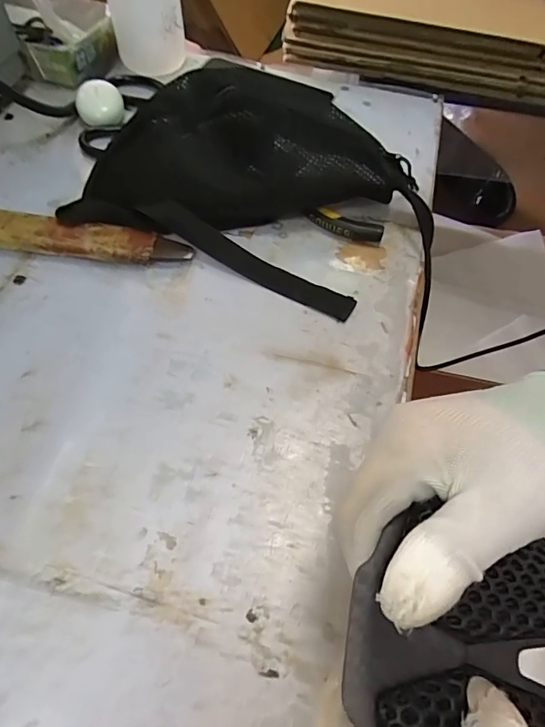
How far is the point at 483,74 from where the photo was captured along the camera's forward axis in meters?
0.518

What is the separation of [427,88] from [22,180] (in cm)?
47.0

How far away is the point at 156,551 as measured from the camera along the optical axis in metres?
0.292

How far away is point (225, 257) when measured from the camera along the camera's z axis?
1.316ft

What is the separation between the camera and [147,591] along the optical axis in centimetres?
28.1

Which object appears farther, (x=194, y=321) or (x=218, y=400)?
(x=194, y=321)

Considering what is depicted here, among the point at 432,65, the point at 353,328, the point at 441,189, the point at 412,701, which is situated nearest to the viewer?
the point at 412,701

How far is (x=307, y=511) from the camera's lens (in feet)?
1.002

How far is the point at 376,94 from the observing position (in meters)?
0.545

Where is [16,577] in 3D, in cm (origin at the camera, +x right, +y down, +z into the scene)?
(-14.6, 12.2, 28.4)

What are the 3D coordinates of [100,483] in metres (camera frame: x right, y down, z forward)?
(-0.111, 0.076, 0.313)

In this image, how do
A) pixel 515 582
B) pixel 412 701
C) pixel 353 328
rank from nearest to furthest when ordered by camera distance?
1. pixel 412 701
2. pixel 515 582
3. pixel 353 328

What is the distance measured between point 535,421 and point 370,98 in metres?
0.487

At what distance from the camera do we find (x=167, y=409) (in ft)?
1.114

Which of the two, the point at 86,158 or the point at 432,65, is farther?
the point at 432,65

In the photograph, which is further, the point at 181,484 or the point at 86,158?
the point at 86,158

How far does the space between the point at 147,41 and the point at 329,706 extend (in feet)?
2.084

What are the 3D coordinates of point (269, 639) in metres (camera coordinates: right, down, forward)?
(-0.001, 0.153, 0.271)

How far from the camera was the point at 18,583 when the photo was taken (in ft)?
0.926

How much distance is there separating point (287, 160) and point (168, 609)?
360 mm

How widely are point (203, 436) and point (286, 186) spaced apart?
242 millimetres

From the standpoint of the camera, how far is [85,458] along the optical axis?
321 mm

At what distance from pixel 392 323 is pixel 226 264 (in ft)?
0.489
